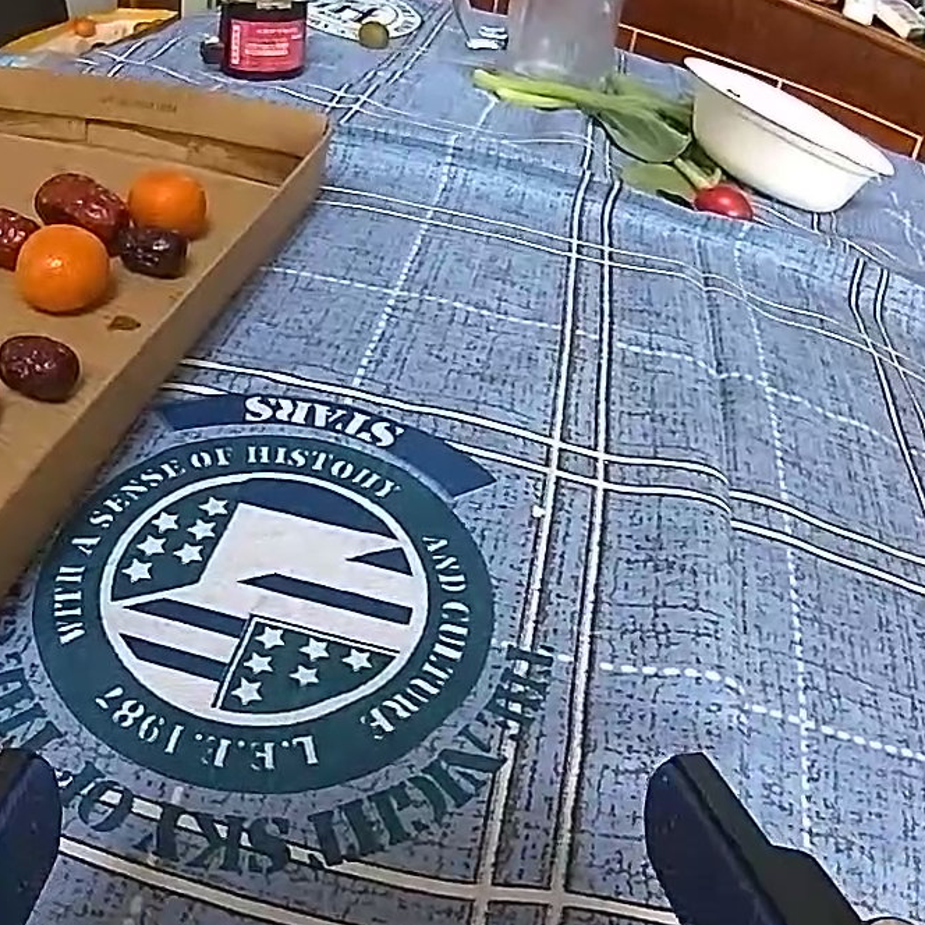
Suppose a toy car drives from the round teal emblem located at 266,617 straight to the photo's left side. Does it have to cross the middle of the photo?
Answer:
No
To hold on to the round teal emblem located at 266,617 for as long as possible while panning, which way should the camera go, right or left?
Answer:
Left
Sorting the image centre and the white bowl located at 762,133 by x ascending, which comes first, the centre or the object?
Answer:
The centre
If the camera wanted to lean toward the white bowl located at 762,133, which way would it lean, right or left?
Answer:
Right
